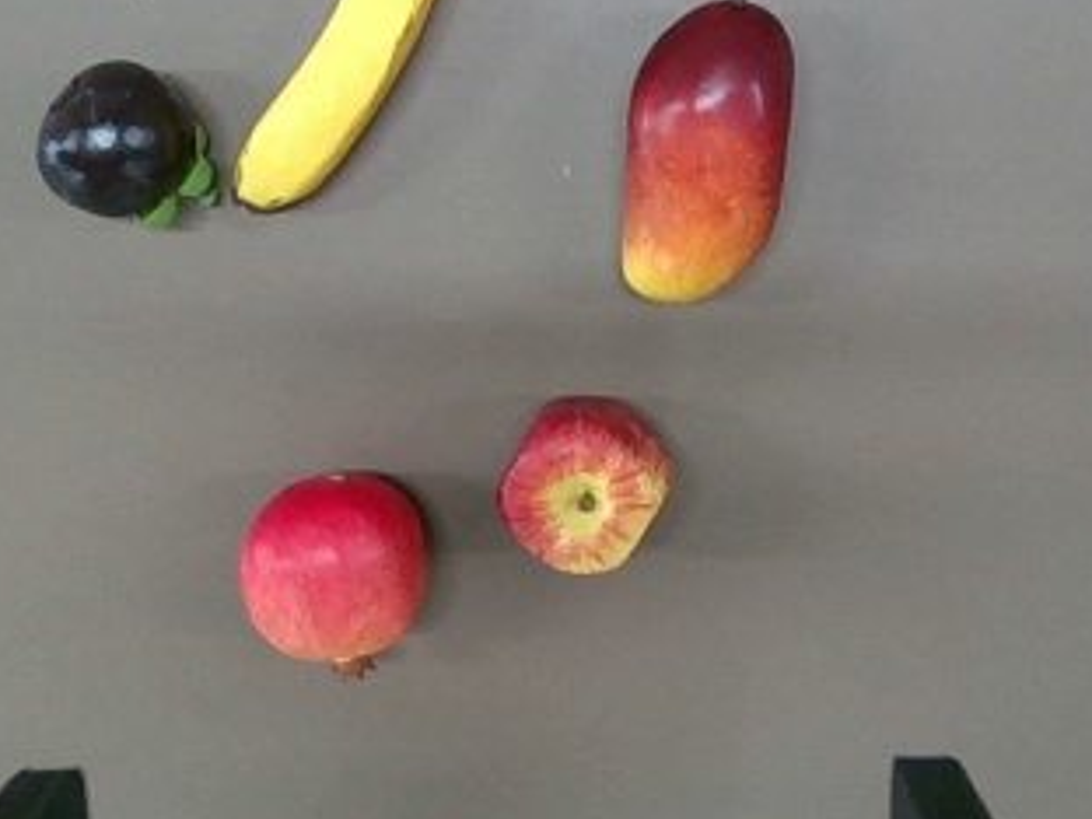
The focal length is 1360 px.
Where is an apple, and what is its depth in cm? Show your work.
Location: (586, 477)
Opposite edges: (539, 559), (631, 406)
Size in pixels = sqrt((631 - 539)^2 + (559 - 406)^2) = 179 px
Real size ≈ 7.3 cm
Distance from the camera = focal length * real size / size in pixels = 1360 * 7.3 / 179 = 55.5 cm
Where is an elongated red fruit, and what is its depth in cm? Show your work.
Location: (708, 99)
Opposite edges: (691, 297), (721, 1)
Size in pixels = sqrt((721 - 691)^2 + (297 - 1)^2) = 298 px
Real size ≈ 11.5 cm
Distance from the camera = focal length * real size / size in pixels = 1360 * 11.5 / 298 = 52.5 cm
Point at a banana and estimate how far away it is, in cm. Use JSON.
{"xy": [313, 124], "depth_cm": 53.8}
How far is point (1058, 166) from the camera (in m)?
0.562
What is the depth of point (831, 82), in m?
0.560
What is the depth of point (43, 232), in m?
0.588
